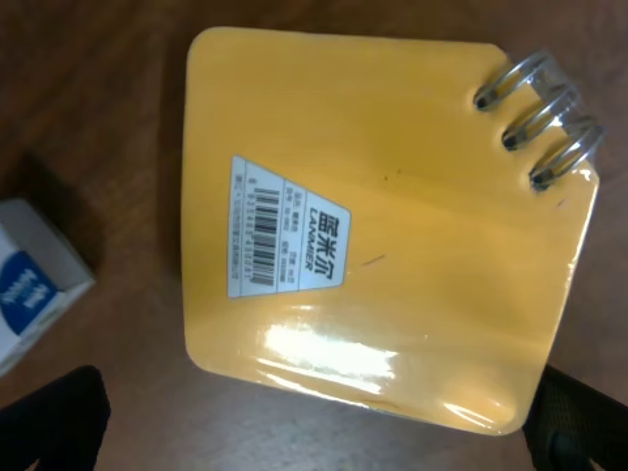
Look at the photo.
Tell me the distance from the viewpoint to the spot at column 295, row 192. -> Approximately 8.6 cm.
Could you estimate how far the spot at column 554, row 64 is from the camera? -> Approximately 8.1 cm.
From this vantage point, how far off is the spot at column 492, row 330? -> Approximately 8.4 cm.
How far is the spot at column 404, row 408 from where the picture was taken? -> Approximately 9.5 cm.
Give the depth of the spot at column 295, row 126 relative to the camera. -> Approximately 8.3 cm.
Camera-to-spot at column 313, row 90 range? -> Approximately 8.1 cm.
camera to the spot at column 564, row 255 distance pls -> Approximately 7.7 cm.
